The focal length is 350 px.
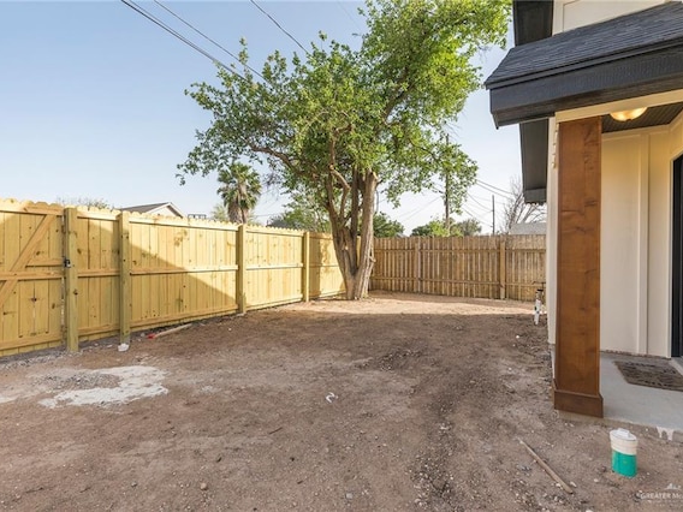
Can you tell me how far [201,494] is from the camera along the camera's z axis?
1.75 metres

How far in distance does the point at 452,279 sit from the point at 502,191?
71.2ft

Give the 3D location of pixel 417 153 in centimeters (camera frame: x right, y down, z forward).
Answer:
(211, -287, 988)

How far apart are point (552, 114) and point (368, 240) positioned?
7.69 meters

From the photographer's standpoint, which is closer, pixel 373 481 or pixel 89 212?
pixel 373 481

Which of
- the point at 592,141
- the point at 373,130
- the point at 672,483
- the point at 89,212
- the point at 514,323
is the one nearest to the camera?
the point at 672,483

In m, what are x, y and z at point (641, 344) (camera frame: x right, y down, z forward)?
(3.32, 0.98, 4.05)

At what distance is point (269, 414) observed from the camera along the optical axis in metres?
2.76

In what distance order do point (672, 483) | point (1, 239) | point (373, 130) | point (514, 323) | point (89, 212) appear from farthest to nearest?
point (373, 130) > point (514, 323) > point (89, 212) > point (1, 239) > point (672, 483)

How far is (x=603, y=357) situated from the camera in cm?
401

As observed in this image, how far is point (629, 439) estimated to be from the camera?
6.36 ft

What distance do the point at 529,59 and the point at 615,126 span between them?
1946 mm

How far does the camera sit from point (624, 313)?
4157mm

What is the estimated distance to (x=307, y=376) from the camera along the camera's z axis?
12.1 feet

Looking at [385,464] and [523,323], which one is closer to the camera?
[385,464]

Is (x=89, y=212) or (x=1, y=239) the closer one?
(x=1, y=239)

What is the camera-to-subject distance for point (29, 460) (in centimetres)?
202

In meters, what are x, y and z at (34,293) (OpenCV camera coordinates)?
(-3.80, 0.47, 4.13)

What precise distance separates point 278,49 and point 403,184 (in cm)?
527

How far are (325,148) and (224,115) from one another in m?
2.75

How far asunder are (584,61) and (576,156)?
2.02 ft

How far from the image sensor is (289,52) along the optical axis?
860 centimetres

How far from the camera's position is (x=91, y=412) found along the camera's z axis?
8.92 feet
